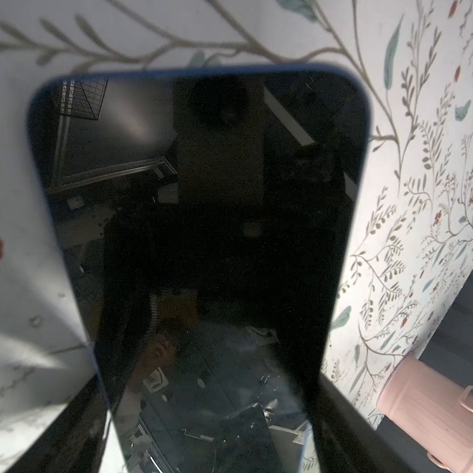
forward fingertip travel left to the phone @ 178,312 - 10 millimeters
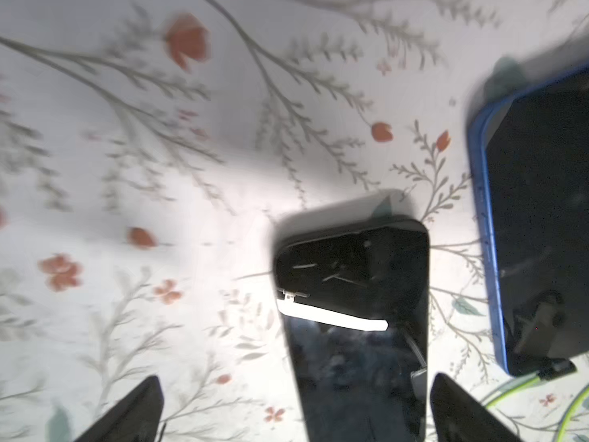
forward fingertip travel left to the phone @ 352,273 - 41 millimeters
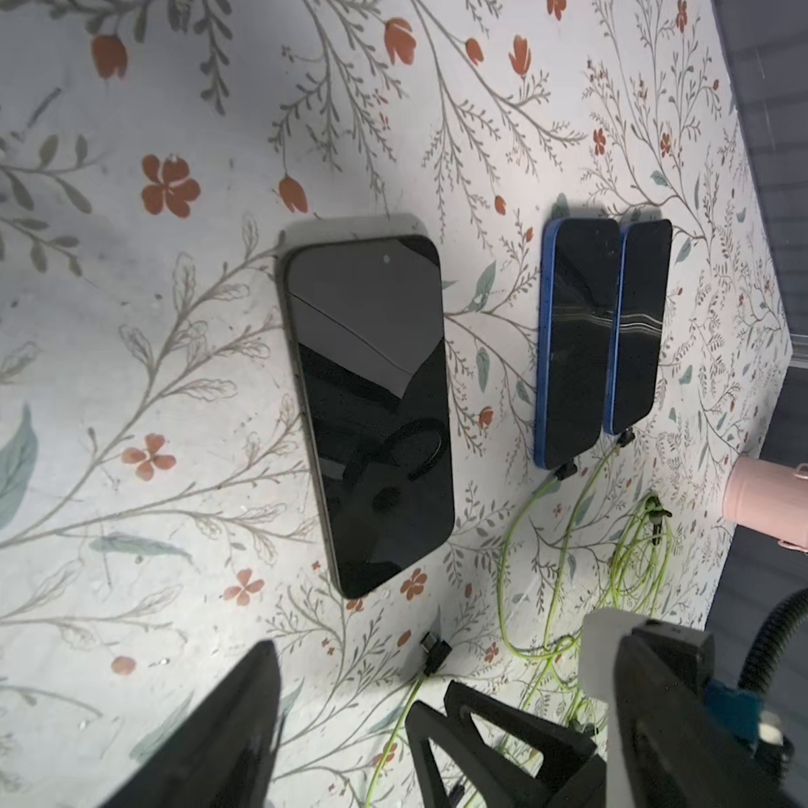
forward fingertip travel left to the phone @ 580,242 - 220 millimeters
